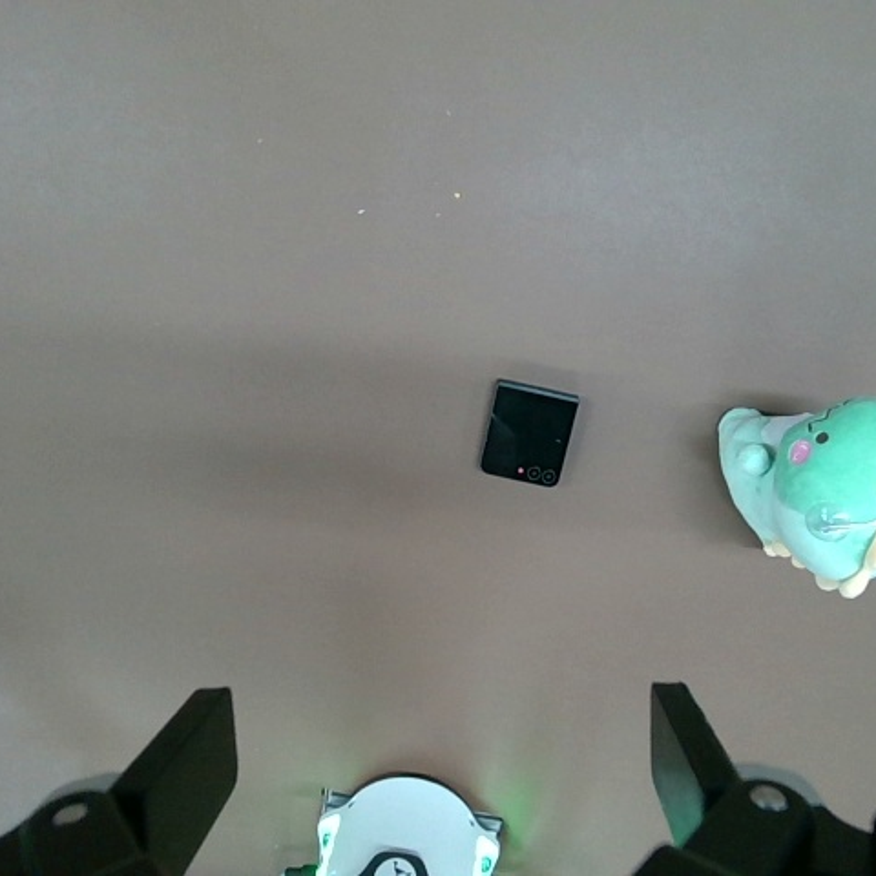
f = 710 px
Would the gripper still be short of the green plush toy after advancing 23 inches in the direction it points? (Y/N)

N.

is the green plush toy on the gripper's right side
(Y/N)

Y.

